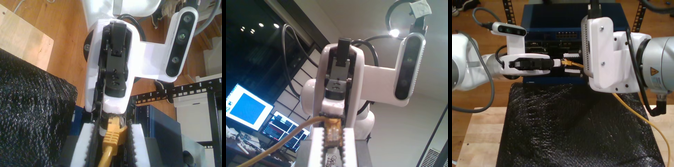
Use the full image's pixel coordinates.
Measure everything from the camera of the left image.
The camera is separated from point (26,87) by 53.1 cm.
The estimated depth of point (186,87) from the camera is 56.2 cm.
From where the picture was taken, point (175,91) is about 57.7 cm away.
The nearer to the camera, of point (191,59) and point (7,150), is point (7,150).
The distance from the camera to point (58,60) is 188.9 cm.
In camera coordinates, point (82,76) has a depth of 210.0 cm.
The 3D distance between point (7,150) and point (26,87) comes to 15.1 cm.
